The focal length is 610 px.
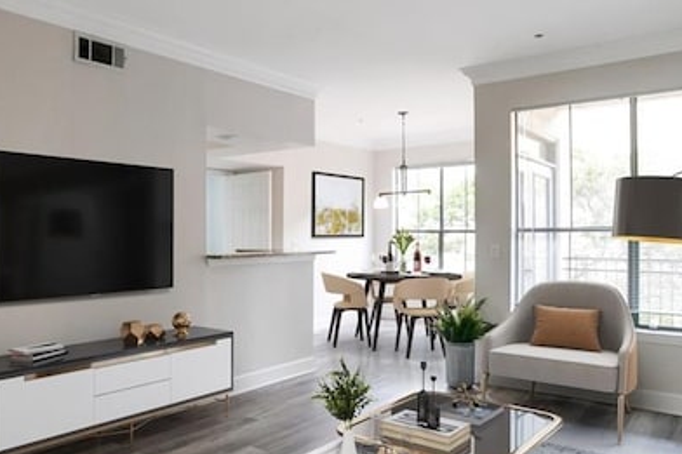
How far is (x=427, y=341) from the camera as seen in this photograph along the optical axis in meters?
7.30

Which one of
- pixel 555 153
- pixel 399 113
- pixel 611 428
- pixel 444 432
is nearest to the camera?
pixel 444 432

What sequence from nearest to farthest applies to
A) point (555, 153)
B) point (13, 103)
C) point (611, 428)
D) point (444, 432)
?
point (444, 432), point (13, 103), point (611, 428), point (555, 153)

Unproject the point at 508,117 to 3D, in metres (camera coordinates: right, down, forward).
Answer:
(1.36, -0.90, 5.22)

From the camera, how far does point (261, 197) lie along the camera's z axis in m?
7.79

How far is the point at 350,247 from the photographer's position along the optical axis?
28.9 ft

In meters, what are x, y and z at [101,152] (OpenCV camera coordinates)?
(-1.54, -0.48, 3.75)

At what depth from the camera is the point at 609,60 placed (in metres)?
4.77

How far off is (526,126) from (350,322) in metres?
4.17

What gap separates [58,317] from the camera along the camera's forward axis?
3493mm

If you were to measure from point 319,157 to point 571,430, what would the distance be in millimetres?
5087

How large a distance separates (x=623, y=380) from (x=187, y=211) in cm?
307

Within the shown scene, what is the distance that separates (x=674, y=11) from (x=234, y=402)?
394cm

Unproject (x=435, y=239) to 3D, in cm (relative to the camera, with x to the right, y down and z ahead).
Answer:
(130, 17, 877)

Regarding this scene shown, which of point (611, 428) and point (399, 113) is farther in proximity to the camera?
point (399, 113)

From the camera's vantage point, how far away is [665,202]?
3158mm

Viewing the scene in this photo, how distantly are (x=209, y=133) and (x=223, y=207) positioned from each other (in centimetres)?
343

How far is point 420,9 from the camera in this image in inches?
151

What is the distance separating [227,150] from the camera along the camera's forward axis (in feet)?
18.9

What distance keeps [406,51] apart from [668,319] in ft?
9.04

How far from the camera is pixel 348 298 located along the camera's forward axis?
6801 mm

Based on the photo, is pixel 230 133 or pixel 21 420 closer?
pixel 21 420
